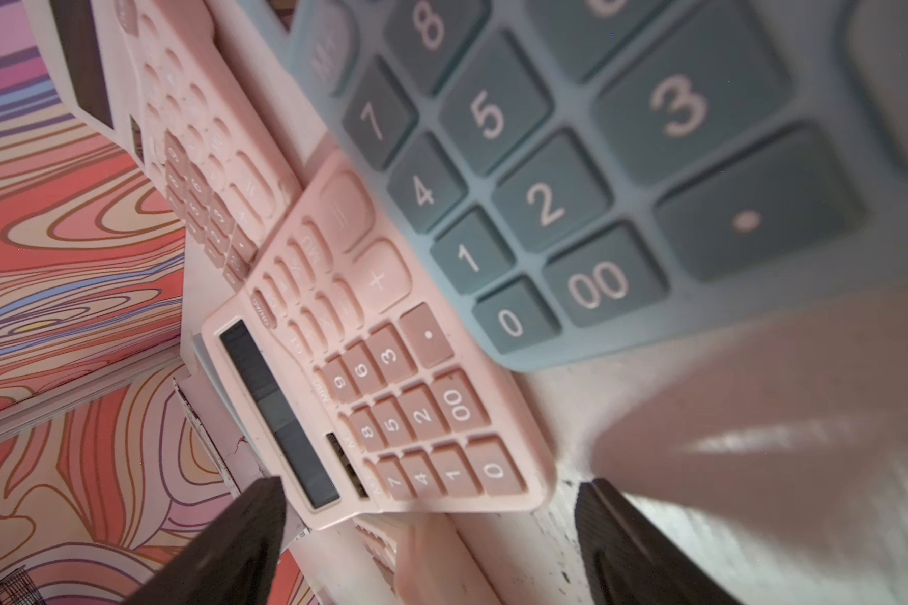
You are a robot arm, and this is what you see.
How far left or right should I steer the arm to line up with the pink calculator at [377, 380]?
Approximately 0.023 metres to the left.

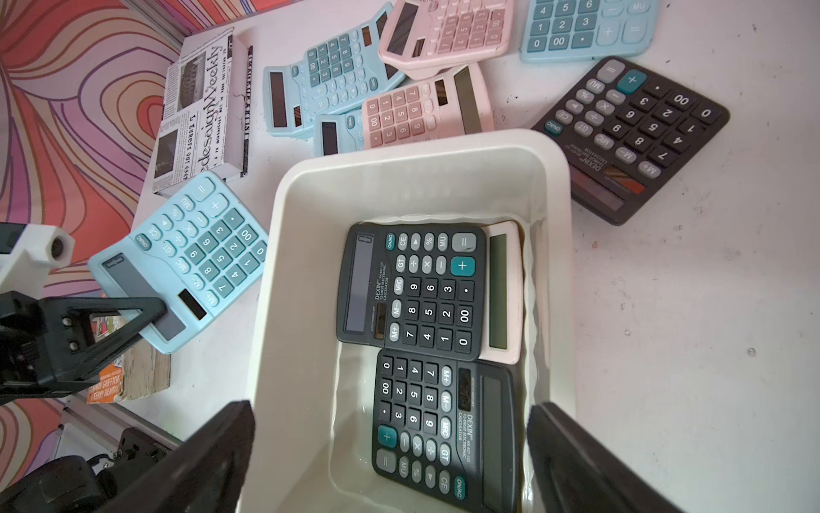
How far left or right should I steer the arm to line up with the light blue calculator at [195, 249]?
Approximately 0.207 metres to the left.

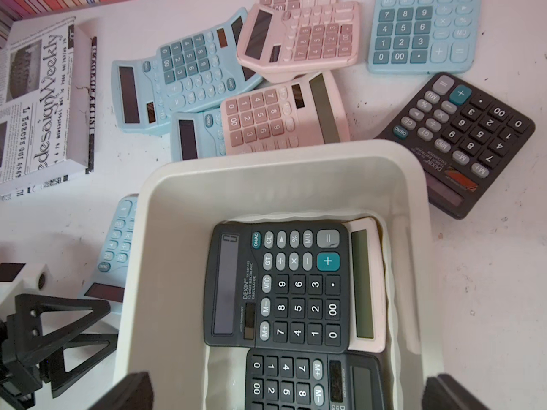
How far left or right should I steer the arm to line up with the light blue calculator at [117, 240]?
Approximately 0.239 metres to the left.

